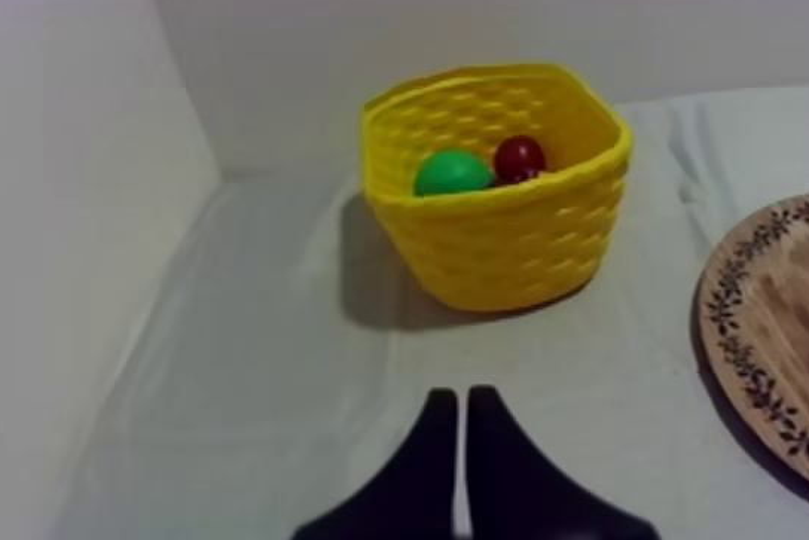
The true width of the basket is 179 mm.
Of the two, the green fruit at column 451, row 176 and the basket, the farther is the green fruit.
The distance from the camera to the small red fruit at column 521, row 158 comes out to 527 mm.
